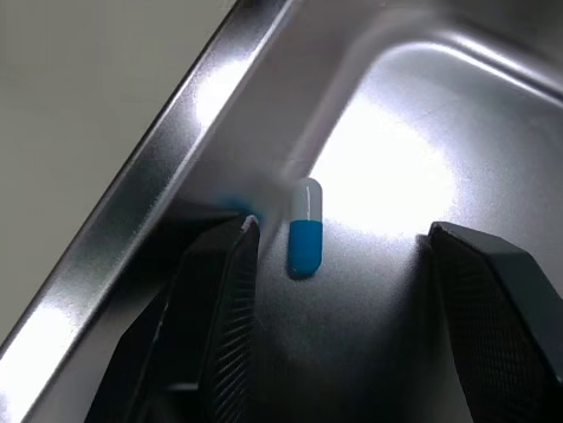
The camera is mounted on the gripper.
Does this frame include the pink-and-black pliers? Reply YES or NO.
NO

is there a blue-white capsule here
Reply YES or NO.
YES

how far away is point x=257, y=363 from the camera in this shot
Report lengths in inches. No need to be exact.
4 inches, roughly.

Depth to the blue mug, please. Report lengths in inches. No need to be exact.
The camera can't see the blue mug from here.

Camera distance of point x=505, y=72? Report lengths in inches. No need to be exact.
Point x=505, y=72 sits about 5 inches away.

